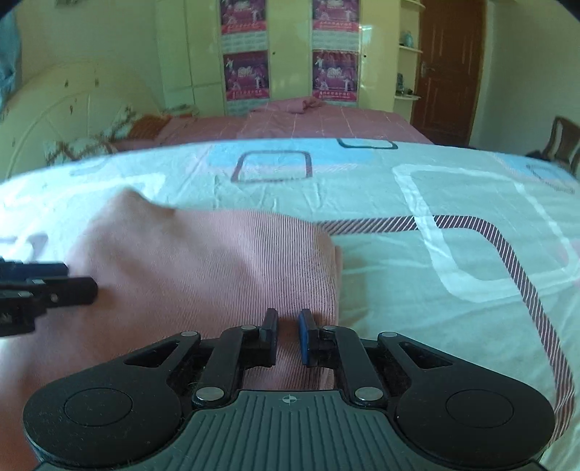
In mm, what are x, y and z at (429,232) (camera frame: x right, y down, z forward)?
(138, -18, 243)

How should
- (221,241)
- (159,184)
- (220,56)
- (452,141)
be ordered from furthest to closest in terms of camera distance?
(452,141) > (220,56) > (159,184) > (221,241)

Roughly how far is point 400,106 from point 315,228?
2.638 m

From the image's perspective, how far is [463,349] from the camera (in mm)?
151

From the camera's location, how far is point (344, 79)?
1918 mm

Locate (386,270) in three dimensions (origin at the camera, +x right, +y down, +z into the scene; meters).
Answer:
(0.078, 0.016, 0.211)

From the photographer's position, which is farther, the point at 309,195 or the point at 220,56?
the point at 220,56

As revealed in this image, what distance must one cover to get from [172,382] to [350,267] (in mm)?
175

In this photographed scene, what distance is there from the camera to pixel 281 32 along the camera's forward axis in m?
1.662

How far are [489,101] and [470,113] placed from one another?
31.9 cm

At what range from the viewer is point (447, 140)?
8.431ft

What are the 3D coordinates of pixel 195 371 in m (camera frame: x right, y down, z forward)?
(-0.030, 0.038, 0.075)

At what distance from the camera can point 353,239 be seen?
0.240 metres

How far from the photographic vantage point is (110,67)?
1.181 m

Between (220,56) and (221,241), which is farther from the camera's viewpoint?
(220,56)

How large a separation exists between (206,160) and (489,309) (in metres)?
0.407

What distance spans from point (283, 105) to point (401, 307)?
5.327 ft

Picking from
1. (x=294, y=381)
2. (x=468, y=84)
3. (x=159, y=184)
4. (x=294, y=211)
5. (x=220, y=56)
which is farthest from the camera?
(x=468, y=84)

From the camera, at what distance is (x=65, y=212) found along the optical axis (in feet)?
1.005

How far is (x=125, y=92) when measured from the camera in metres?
1.427

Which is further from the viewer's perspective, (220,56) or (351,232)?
(220,56)

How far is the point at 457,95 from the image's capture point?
7.261 ft

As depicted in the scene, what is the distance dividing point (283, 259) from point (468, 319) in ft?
0.479
